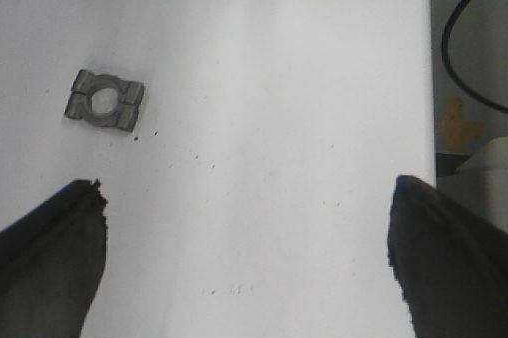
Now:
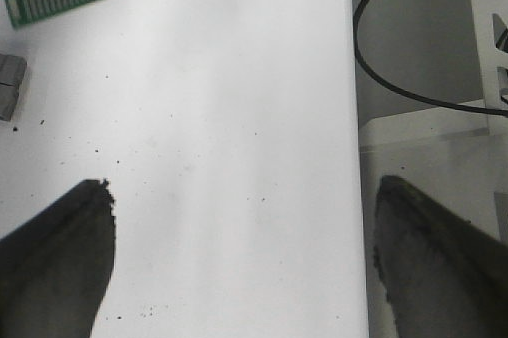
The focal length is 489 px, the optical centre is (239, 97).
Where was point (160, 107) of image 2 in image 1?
[248, 121]
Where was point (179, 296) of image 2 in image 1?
[262, 281]
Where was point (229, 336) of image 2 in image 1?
[304, 320]
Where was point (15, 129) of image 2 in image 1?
[136, 138]
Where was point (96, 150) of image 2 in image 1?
[196, 156]
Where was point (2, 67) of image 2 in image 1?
[127, 90]
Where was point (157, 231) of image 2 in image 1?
[244, 225]
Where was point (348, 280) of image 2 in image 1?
hidden
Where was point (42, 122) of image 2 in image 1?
[156, 133]
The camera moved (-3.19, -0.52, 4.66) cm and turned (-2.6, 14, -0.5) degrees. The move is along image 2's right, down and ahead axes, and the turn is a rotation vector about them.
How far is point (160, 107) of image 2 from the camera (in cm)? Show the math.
Same point in image 1: (248, 121)
Lens distortion: small
Without the rotation = (248, 121) rotated by (2.6, -14, 0.5) degrees = (127, 99)
Parallax in x = 127 - 160 = -33 px
Pixels from centre = 127 - 239 = -112 px
Depth = (focal length * move right - pixels from centre * move ahead) / parallax = (489 * (-3.19) - (-112) * 4.66) / (-33) = (-1559.91 - (-521.92)) / (-33) = -1037.99 / (-33) = 31.5 cm
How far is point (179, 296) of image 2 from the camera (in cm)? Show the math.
Same point in image 1: (262, 281)
Lens distortion: small
Without the rotation = (262, 281) rotated by (2.6, -14, 0.5) degrees = (140, 259)
Parallax in x = 140 - 179 = -39 px
Pixels from centre = 140 - 239 = -99 px
Depth = (focal length * move right - pixels from centre * move ahead) / parallax = (489 * (-3.19) - (-99) * 4.66) / (-39) = (-1559.91 - (-461.34)) / (-39) = -1098.57 / (-39) = 28.2 cm
